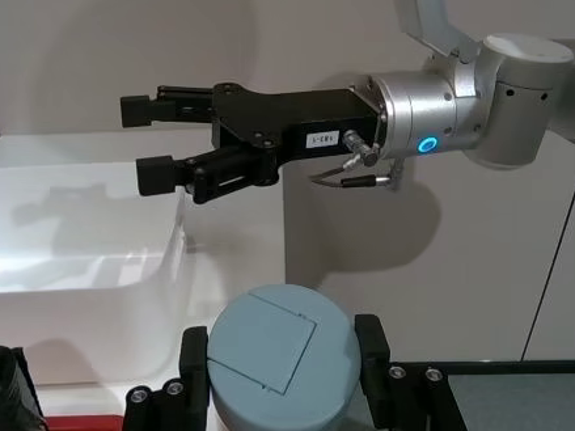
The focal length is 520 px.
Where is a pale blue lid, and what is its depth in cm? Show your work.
Pixel: (283, 359)
Edges: (208, 366), (359, 366)
Size in pixels = 359 - 208 = 151 px
Physical size ~ 4.8 cm
Depth = focal length * physical size / size in pixels = 520 * 4.8 / 151 = 16.5 cm
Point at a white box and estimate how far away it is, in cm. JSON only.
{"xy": [51, 261], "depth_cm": 57.6}
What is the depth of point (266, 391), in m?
0.16
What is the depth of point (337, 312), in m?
0.18
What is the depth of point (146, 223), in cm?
56.9
